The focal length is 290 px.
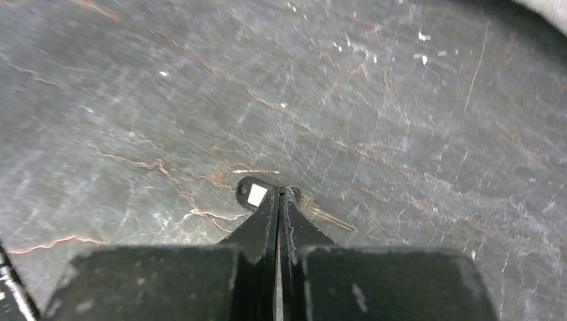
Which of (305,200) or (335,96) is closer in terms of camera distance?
(305,200)

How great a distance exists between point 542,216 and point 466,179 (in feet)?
0.175

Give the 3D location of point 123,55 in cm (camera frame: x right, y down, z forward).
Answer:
(-13.7, -9.1, 24.8)

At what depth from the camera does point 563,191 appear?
0.666ft

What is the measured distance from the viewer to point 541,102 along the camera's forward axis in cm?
22.9

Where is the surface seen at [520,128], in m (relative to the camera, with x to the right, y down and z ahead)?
(0.184, -0.026, 0.221)

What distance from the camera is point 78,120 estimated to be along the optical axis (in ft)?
0.742

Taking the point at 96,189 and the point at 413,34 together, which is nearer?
the point at 96,189

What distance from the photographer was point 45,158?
0.706 ft

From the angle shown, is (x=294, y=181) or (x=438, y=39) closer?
(x=294, y=181)

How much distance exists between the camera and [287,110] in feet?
0.747

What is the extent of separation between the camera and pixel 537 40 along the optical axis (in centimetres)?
25.1

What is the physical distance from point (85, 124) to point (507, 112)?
1.089 ft

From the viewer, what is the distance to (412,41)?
0.252 m

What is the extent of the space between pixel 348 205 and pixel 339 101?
0.276 ft

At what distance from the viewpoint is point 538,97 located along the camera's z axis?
0.755 ft

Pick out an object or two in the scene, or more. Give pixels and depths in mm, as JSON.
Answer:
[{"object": "black-tagged key", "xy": [255, 194], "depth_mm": 203}]

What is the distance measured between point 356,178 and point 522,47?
0.195 metres
